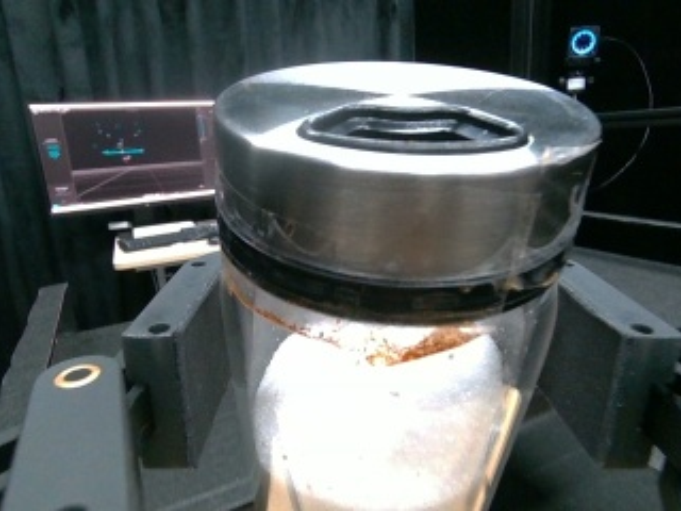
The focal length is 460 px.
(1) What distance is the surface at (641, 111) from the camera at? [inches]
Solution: Around 41.8 in.
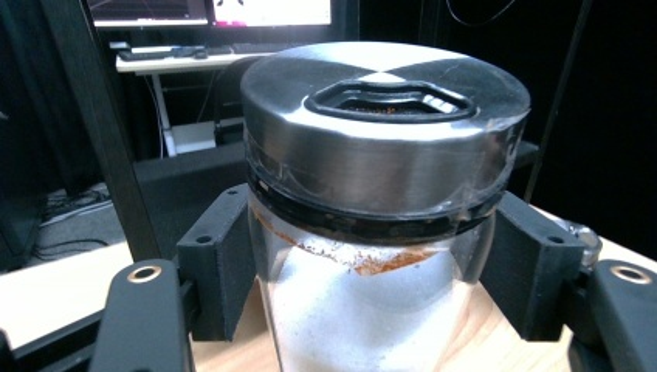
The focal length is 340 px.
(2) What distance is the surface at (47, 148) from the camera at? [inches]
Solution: Around 72.1 in.
